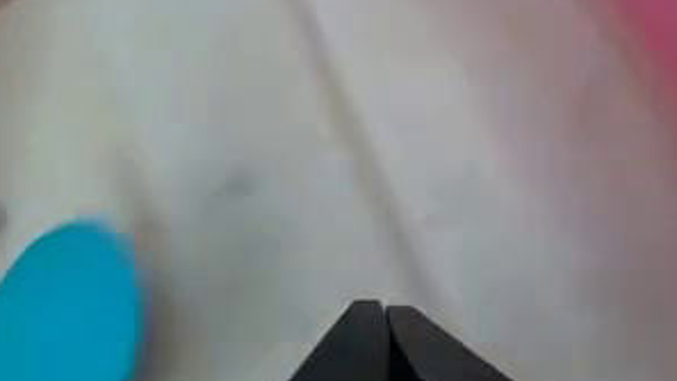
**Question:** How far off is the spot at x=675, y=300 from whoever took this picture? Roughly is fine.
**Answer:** 11cm

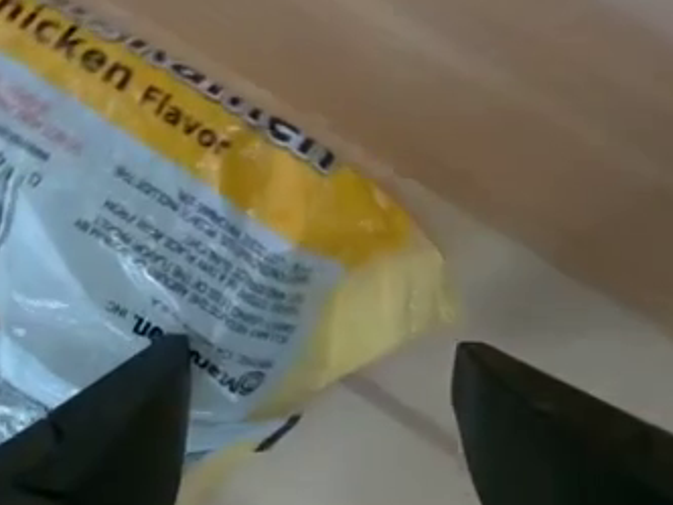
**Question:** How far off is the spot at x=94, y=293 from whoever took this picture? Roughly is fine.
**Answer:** 9cm

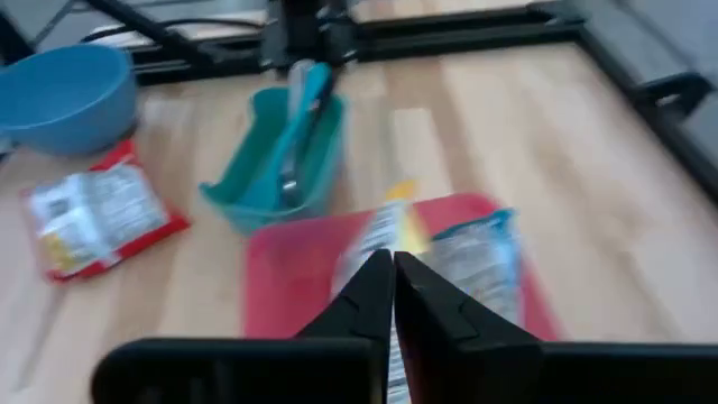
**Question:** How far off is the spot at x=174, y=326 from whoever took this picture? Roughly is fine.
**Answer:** 29cm

